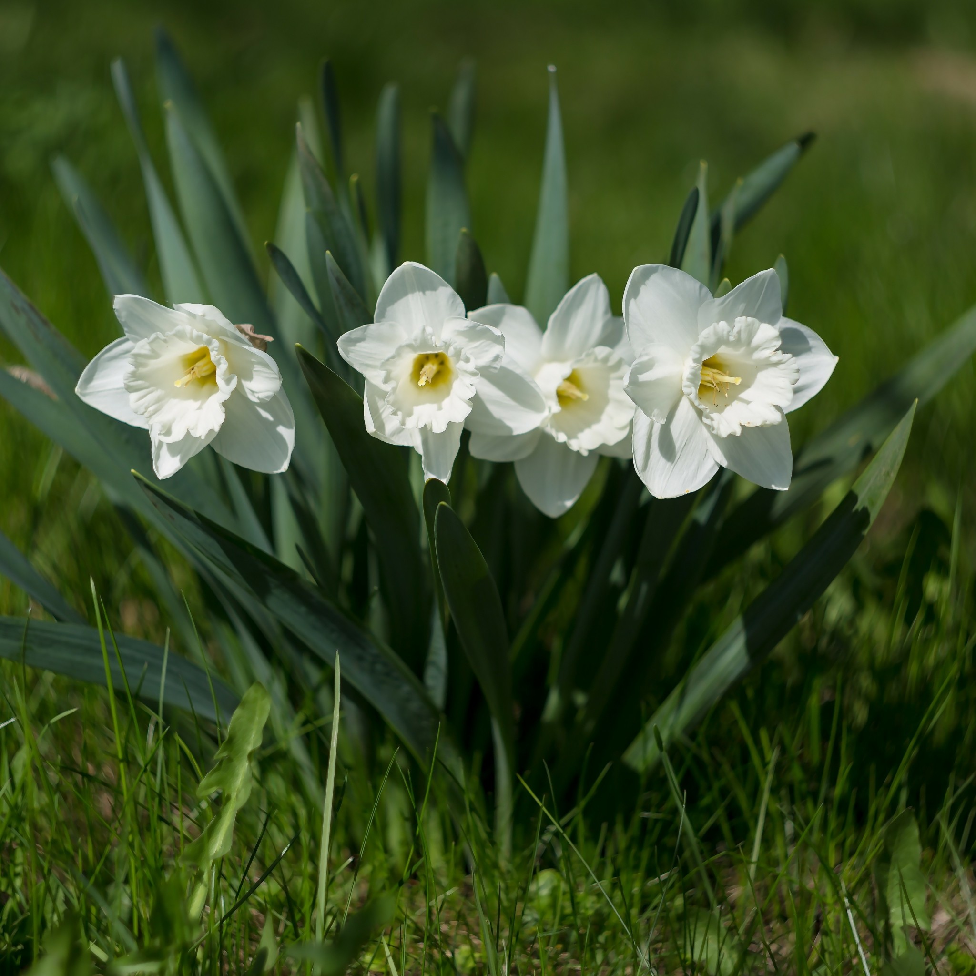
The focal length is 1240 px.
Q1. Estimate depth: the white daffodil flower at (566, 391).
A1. 47.8 cm.

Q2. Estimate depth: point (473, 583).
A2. 47.7 cm.

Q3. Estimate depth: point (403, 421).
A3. 44.7 cm.

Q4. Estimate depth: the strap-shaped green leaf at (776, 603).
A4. 51.5 cm.

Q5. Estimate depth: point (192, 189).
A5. 58.2 cm.

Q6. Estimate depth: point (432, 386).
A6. 45.5 cm.

